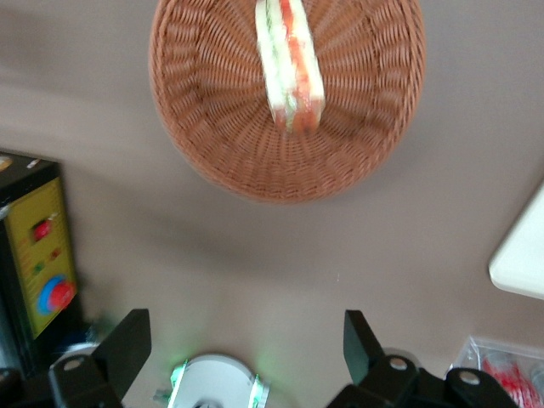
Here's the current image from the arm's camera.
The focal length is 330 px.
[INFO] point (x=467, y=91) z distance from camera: 15 inches
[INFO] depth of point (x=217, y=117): 16 inches
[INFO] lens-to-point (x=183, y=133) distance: 15 inches
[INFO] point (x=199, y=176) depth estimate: 19 inches
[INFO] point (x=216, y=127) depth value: 16 inches
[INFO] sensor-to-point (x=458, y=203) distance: 18 inches
